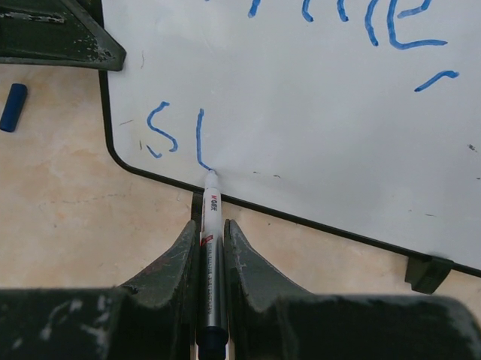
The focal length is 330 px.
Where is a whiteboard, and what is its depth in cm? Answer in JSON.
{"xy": [355, 105], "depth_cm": 17.1}
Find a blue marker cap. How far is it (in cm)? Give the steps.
Pixel: (18, 91)
Edge pixels: (6, 130), (21, 84)
Apparent size = √((21 - 6)² + (130 - 84)²) = 48 px
Physical size ≈ 4.2 cm
Depth = focal length × physical size / apparent size = 330 × 4.2 / 48 = 28.9 cm
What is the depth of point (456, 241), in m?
0.196
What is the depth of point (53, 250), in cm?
24.2
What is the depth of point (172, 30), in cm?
17.3
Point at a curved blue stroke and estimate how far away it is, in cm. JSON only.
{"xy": [452, 74], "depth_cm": 15.0}
